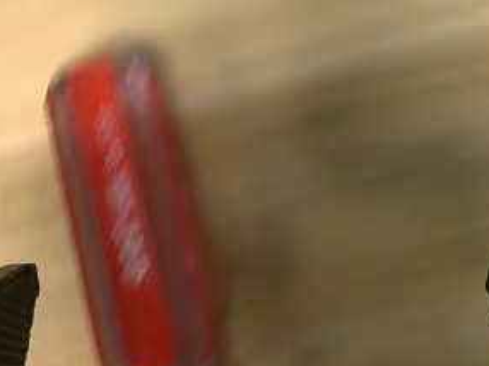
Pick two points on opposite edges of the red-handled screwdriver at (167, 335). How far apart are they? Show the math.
Physical span: about 2.6 cm
Edge pixels: (97, 351), (223, 324)
Apparent span = sqrt((223 - 97)^2 + (351 - 324)^2) = 129 px
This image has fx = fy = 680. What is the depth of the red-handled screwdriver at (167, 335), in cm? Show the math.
Distance = focal length * physical span / apparent span = 680 * 2.6 / 129 = 13.7 cm
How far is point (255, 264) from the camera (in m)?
0.142
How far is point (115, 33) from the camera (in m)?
0.155
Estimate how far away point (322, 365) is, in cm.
13.6
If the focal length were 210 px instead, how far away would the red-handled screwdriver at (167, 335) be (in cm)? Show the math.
Distance = focal length * physical span / apparent span = 210 * 2.6 / 129 = 4.2 cm
